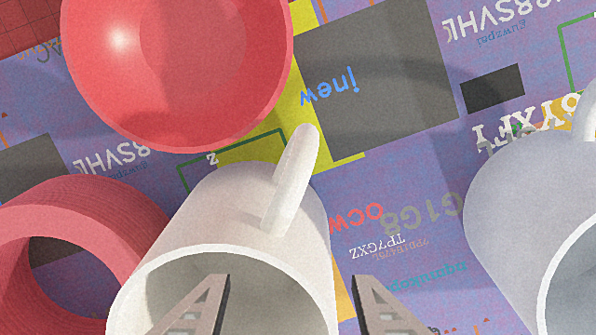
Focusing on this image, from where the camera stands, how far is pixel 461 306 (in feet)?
0.922

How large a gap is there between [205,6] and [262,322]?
0.163 meters

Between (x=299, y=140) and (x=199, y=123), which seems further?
(x=199, y=123)

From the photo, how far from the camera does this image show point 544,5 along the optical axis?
234 millimetres

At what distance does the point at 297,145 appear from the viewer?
0.589 ft

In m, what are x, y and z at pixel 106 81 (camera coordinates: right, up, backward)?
(-0.091, 0.041, -0.229)

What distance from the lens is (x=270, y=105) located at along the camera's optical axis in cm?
21.7

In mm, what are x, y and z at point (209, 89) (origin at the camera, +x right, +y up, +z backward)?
(-45, 40, -245)

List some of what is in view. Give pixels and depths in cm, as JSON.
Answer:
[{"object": "mug", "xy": [243, 231], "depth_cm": 17.1}, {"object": "bowl", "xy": [179, 66], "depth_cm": 24.2}]

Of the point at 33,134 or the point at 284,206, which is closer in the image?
the point at 284,206

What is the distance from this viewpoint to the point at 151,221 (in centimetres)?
25.2

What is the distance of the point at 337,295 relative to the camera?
281 millimetres

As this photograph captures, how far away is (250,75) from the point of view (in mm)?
238

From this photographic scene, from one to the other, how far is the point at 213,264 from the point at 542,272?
0.169 metres

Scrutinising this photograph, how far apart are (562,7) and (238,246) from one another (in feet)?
0.642

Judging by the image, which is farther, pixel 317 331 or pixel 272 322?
pixel 272 322

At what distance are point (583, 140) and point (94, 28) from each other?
234 mm

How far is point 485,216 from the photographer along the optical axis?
0.764 feet
